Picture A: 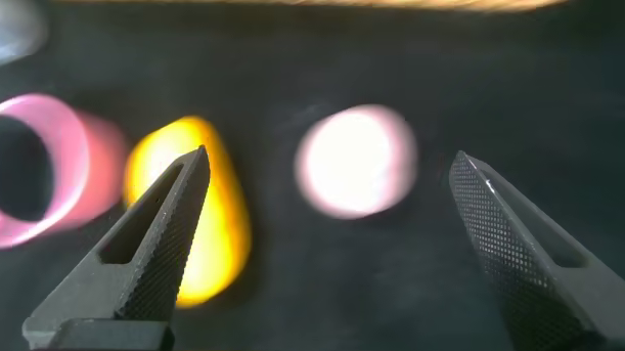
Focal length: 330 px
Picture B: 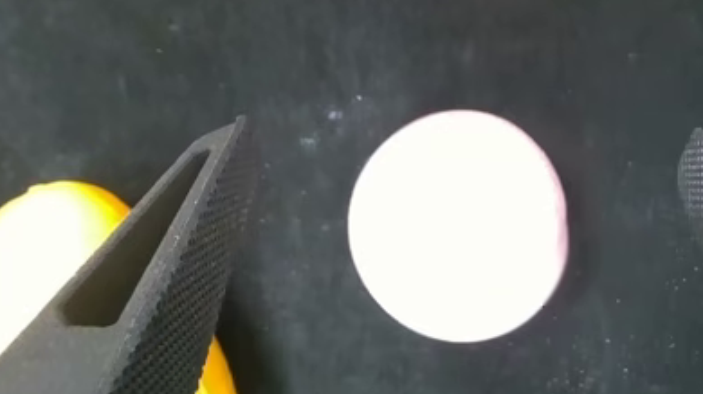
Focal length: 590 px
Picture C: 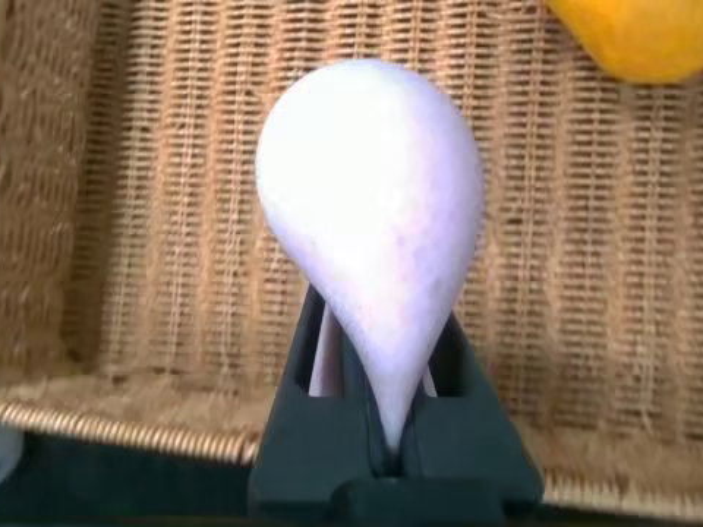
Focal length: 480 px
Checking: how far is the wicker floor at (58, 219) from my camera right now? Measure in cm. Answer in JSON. {"estimate_cm": 23.5}
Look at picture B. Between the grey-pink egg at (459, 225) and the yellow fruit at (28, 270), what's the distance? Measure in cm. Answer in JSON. {"estimate_cm": 11.7}
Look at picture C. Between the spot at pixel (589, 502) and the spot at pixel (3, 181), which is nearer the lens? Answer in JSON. {"estimate": "spot at pixel (589, 502)"}
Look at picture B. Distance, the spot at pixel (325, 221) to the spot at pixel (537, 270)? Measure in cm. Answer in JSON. {"estimate_cm": 7.6}
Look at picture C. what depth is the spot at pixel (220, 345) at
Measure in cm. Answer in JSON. {"estimate_cm": 23.9}
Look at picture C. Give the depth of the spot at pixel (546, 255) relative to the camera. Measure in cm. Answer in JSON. {"estimate_cm": 22.8}
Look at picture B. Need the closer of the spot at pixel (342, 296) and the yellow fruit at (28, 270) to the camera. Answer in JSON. {"estimate": "yellow fruit at (28, 270)"}
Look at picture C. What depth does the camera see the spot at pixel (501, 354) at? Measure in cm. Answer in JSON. {"estimate_cm": 22.6}
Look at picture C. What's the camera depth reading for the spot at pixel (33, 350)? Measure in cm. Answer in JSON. {"estimate_cm": 22.2}
